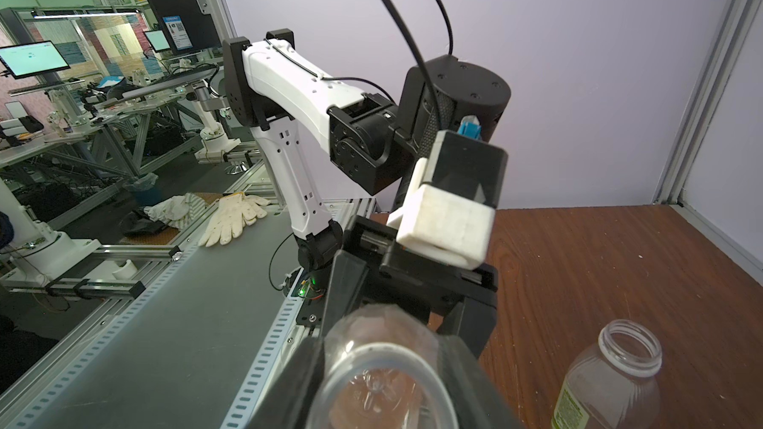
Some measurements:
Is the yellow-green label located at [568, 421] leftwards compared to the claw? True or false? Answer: false
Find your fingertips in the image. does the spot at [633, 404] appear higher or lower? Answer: lower
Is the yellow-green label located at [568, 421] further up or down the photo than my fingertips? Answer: down
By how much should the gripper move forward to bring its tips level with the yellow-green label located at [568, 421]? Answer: ~110 mm
